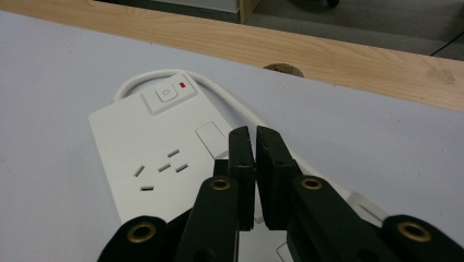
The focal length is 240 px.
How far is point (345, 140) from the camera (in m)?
0.176
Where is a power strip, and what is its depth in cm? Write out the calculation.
Position in the image: (161, 130)
Endpoints: (107, 177), (227, 122)
Size in the image = sqrt((227 - 107)^2 + (177 - 122)^2) = 132 px
Physical size: about 8.3 cm
Depth = focal length * physical size / size in the image = 240 * 8.3 / 132 = 15.1 cm
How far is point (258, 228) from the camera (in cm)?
11.0
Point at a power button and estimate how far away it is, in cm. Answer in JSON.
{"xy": [166, 92], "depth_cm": 18.2}
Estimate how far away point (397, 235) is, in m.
0.054
